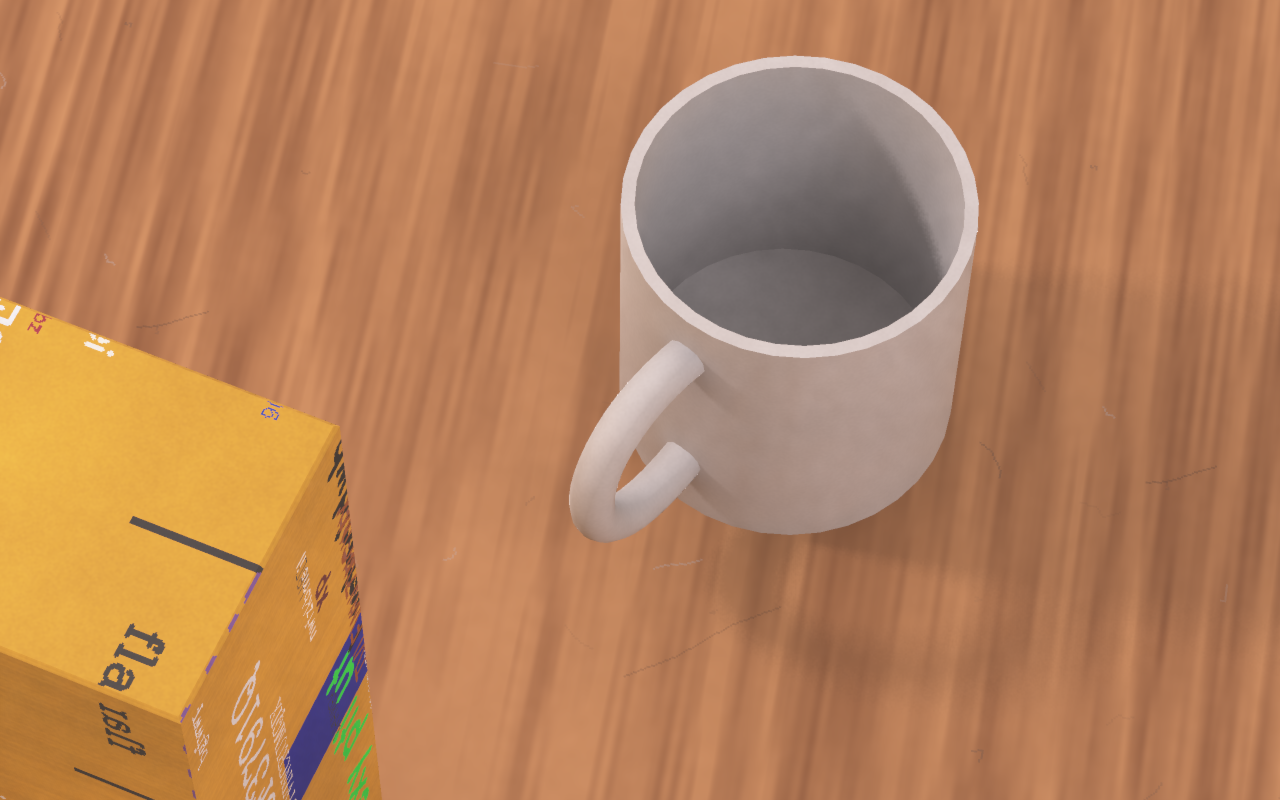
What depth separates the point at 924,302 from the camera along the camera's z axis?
2.894 feet

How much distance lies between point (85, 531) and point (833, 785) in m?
0.249

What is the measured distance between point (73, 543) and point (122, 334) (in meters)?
0.258

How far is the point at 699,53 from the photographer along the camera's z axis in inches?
39.80

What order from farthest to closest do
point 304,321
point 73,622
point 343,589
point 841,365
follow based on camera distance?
point 304,321
point 841,365
point 343,589
point 73,622

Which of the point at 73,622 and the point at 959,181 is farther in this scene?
the point at 959,181

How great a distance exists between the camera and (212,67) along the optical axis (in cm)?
100.8

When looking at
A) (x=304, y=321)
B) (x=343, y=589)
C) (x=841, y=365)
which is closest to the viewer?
(x=343, y=589)

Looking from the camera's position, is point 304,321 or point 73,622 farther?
point 304,321

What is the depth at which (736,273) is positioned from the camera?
0.975m

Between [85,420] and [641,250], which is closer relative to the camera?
[85,420]

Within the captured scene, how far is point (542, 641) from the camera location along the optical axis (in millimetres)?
931

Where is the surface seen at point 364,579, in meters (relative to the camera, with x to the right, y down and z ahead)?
(-0.063, 0.041, 0.938)

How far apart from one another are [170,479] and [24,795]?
7.8 centimetres

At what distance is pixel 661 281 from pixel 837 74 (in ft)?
0.220

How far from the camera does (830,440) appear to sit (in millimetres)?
908

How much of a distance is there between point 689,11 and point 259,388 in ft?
0.485

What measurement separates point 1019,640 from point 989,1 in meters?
0.176

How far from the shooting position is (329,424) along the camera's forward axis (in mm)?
728

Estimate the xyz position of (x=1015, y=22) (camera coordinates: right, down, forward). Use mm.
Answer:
(93, -93, 1016)

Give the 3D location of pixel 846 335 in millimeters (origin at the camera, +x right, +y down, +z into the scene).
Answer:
(48, -15, 966)

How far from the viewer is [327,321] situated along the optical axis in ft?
3.189

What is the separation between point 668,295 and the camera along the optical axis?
883 millimetres
